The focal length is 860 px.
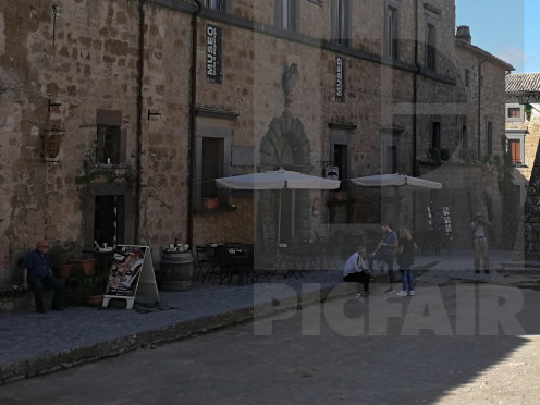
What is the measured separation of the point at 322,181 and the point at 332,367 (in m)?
8.09

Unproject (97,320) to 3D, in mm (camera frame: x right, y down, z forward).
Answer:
(-2389, 1632, 12815)

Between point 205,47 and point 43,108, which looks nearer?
point 43,108

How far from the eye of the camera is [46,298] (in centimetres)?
1407

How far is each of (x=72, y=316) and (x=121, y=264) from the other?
1.19 m

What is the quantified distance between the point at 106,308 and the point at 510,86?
39.7m

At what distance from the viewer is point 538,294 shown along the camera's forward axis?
54.3ft

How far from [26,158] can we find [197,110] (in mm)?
4203

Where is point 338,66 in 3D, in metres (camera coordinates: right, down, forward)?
(1.77, -3.55, 22.26)

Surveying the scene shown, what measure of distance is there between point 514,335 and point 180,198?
7.67 metres

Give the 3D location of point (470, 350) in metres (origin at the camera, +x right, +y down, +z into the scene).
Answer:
(2.54, 1.87, 10.85)

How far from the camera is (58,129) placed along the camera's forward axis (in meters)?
14.5

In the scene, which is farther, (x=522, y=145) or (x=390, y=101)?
(x=522, y=145)

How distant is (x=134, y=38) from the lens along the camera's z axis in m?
16.0

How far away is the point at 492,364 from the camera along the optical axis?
32.8ft

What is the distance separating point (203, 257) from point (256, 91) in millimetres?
4079

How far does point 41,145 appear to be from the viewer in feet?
47.2

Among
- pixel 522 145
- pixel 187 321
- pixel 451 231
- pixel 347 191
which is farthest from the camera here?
pixel 522 145

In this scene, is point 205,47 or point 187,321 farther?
point 205,47

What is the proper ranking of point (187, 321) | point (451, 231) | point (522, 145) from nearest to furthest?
point (187, 321) → point (451, 231) → point (522, 145)

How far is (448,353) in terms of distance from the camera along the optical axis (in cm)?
1067

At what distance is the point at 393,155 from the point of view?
25264 mm

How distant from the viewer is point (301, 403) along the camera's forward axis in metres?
8.51
